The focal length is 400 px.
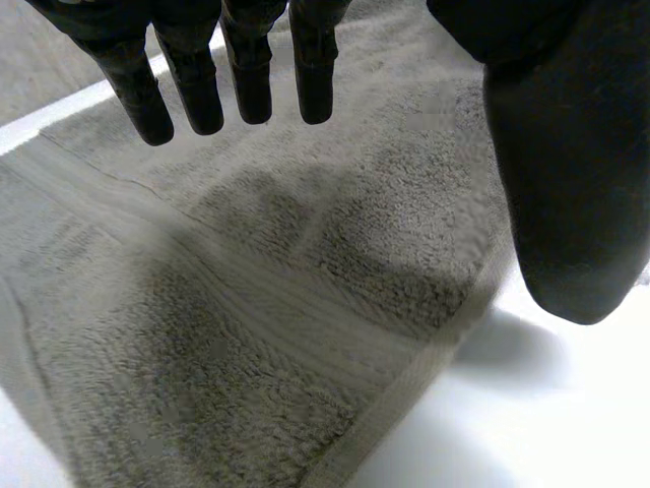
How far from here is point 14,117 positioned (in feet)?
1.887

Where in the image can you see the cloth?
[254, 336]
